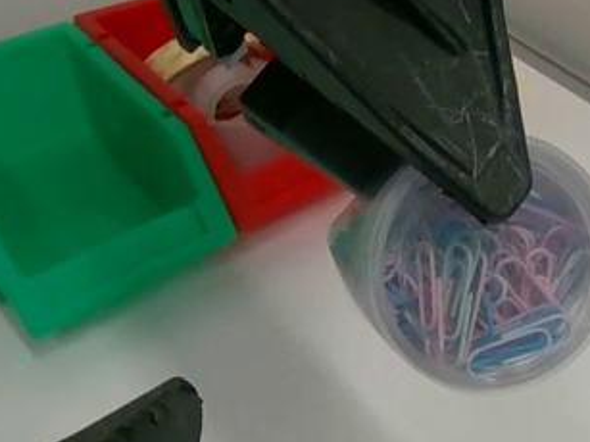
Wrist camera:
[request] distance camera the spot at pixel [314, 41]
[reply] 15.0 centimeters
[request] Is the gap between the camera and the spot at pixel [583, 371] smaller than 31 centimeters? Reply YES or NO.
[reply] NO
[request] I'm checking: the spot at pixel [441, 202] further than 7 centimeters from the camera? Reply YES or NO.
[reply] YES
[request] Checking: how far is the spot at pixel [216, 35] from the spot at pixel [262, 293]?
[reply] 27.0 centimeters
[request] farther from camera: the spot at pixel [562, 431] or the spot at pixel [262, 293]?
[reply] The spot at pixel [262, 293]
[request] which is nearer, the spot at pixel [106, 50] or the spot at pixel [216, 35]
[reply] The spot at pixel [216, 35]
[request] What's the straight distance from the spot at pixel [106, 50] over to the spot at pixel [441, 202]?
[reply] 36.1 centimeters
